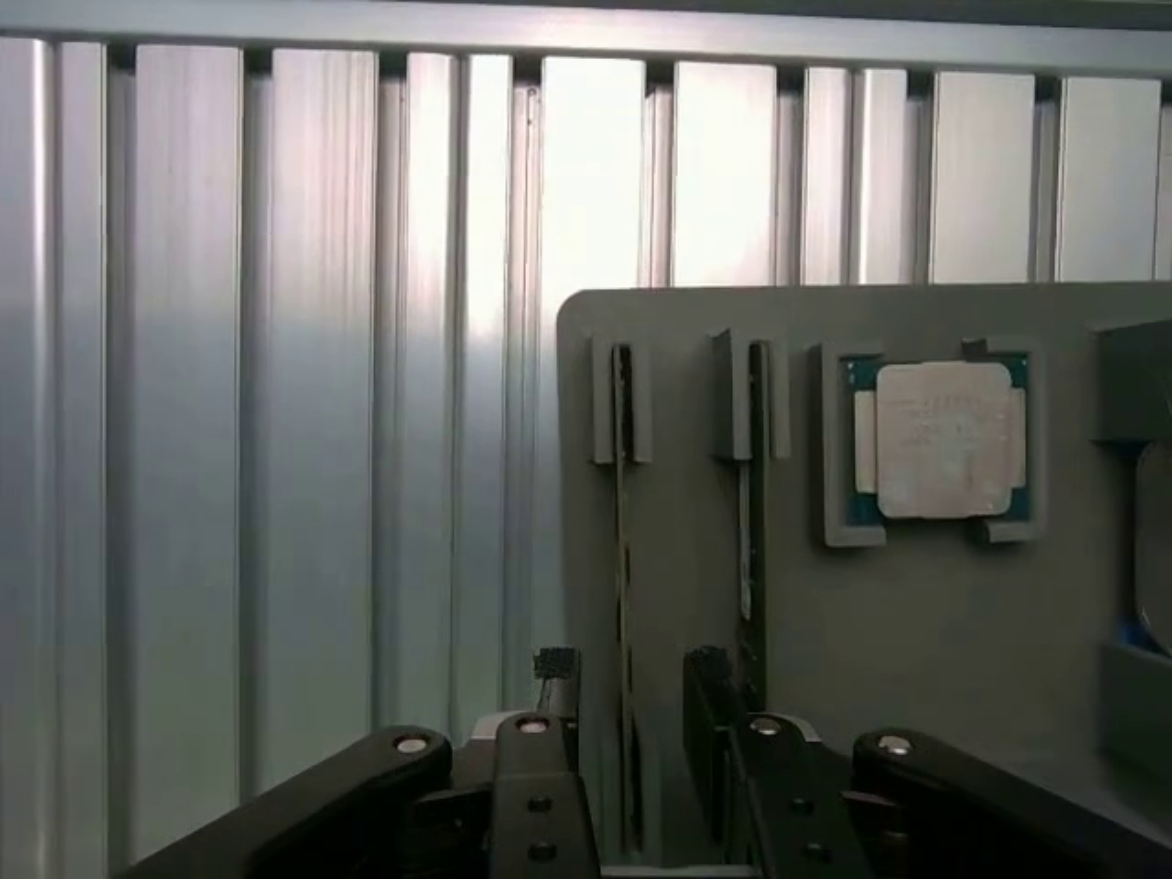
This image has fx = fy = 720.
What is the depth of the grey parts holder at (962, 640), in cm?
21.4
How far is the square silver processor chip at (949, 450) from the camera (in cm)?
19.8
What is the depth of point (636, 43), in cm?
21.3
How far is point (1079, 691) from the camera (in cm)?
21.3
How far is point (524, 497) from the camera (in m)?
0.214
